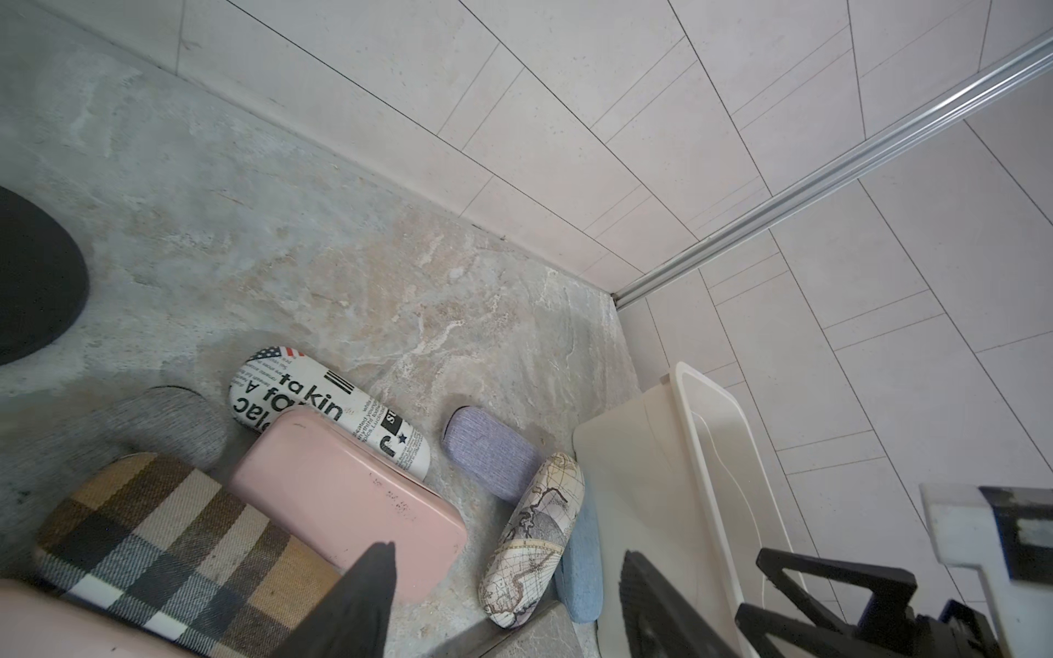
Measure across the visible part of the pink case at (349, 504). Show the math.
Actual size ≈ 16.1 cm
Endpoints: (256, 441), (447, 571)
Apparent size = √((447 − 256)² + (571 − 441)²) = 231 px
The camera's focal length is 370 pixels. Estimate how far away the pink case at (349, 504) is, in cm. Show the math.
Distance = focal length × actual size / apparent size = 370 × 16.1 / 231 = 25.8 cm
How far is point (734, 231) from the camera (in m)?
0.69
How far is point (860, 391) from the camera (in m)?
0.54
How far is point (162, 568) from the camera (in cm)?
17.2
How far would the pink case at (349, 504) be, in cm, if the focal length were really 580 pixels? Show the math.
Distance = focal length × actual size / apparent size = 580 × 16.1 / 231 = 40.4 cm
